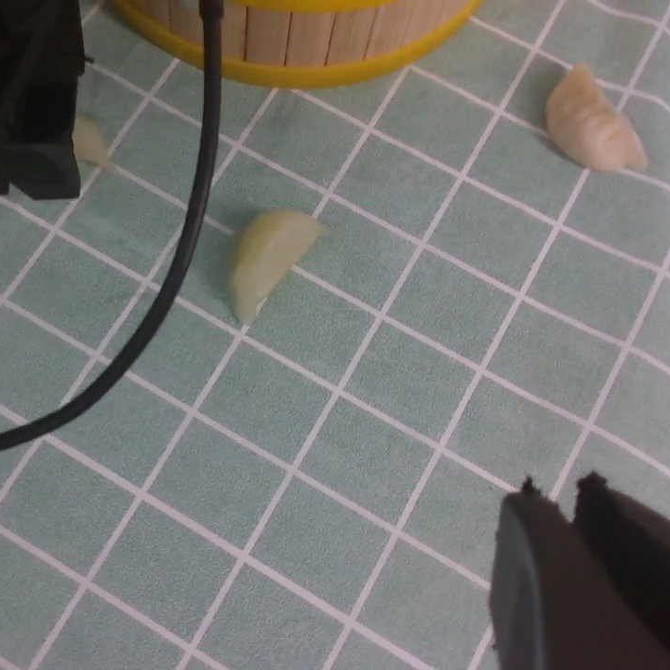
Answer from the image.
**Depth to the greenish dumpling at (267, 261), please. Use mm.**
357 mm

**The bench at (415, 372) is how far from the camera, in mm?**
362 mm

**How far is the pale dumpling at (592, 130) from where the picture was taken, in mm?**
379 mm

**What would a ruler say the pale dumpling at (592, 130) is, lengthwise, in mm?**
48 mm

